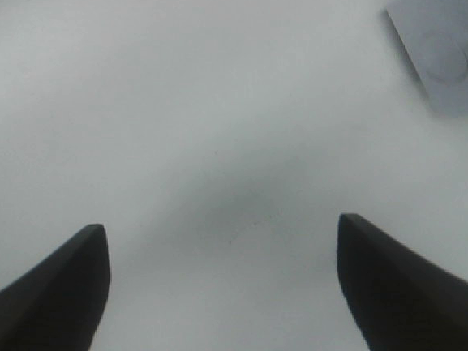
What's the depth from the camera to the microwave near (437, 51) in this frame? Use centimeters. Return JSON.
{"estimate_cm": 24.7}
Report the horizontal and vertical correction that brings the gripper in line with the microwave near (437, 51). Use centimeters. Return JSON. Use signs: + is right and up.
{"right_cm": 13.1, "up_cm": 4.1}
